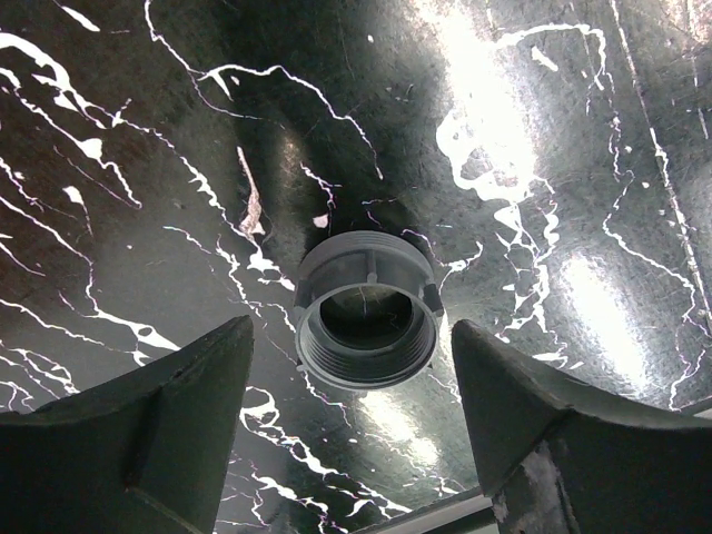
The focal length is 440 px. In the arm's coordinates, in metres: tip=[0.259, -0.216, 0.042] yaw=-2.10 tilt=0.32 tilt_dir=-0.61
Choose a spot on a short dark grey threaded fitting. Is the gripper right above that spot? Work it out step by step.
Short dark grey threaded fitting: at (364, 258)
Spot straight below the gripper: (350, 277)
Gap right in the picture ~ 0.004 m
Gap up in the picture ~ 0.019 m
Picture right, in the arm's axes = (cos(yaw), sin(yaw)) = (cos(-2.10), sin(-2.10)) = (-0.505, -0.863)
Picture up, in the arm's axes = (-sin(yaw), cos(yaw)) = (0.863, -0.505)
Move = gap right * picture right + gap up * picture up = 0.004 * (-0.505, -0.863) + 0.019 * (0.863, -0.505) = (0.014, -0.013) m
New position = tip + move = (0.259, -0.216) + (0.014, -0.013) = (0.273, -0.229) m
Distance to move = sqrt(0.014**2 + (-0.013)**2) = 0.019 m
Lined up (within 0.02 m)? 0.019 < 0.02, so yes
